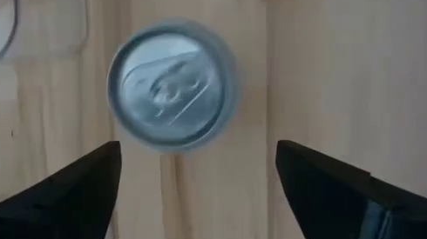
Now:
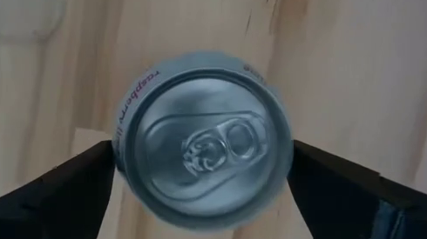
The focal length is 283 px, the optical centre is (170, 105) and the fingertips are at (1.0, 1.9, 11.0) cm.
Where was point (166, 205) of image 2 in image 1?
[148, 135]
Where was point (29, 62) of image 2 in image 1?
[71, 70]
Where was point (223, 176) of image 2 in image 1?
[181, 107]
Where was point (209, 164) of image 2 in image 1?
[169, 97]
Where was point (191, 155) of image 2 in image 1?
[156, 92]
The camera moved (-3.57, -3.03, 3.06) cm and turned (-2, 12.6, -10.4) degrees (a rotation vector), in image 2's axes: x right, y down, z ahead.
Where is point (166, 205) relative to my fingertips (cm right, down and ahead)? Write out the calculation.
In image 1: (148, 135)
Lens distortion: small
Without the rotation = (148, 135) rotated by (2, -12.6, 10.4) degrees = (79, 116)
Parallax in y = 116 - 205 = -89 px
Pixels from centre = 116 - 105 = 11 px
Depth = (focal length * move down - pixels from centre * move ahead) / parallax = (283 * (-3.03) - 11 * 3.06) / (-89) = (-857.49 - 33.66) / (-89) = -891.15 / (-89) = 10.0 cm
Right of the camera = (x - centre x) * depth / focal length = (166 - 170) * 10.0 / 283 = -0.1 cm
Down from the camera = (y - centre y) * depth / focal length = (205 - 105) * 10.0 / 283 = 3.5 cm
Offset = (right, down, depth) - fingertips = (-0.1, 3.5, 10.0) - (1.0, 1.9, 11.0) = (-1.1, 1.6, -1.0) cm
If I closed now, would that point be between the fingertips? maybe
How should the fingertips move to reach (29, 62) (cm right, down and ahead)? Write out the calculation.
In image 1: (71, 70)
Lens distortion: small
Without the rotation = (71, 70) rotated by (2, -12.6, 10.4) degrees = (4, 30)
Parallax in y = 30 - 62 = -32 px
Pixels from centre = 30 - 105 = -75 px
Depth = (focal length * move down - pixels from centre * move ahead) / parallax = (283 * (-3.03) - (-75) * 3.06) / (-32) = (-857.49 - (-229.5)) / (-32) = -627.99 / (-32) = 19.6 cm
Right of the camera = (x - centre x) * depth / focal length = (29 - 170) * 19.6 / 283 = -9.8 cm
Down from the camera = (y - centre y) * depth / focal length = (62 - 105) * 19.6 / 283 = -3.0 cm
Offset = (right, down, depth) - fingertips = (-9.8, -3.0, 19.6) - (1.0, 1.9, 11.0) = (-10.8, -4.9, 8.6) cm
If I closed now, would that point be between the fingertips? no
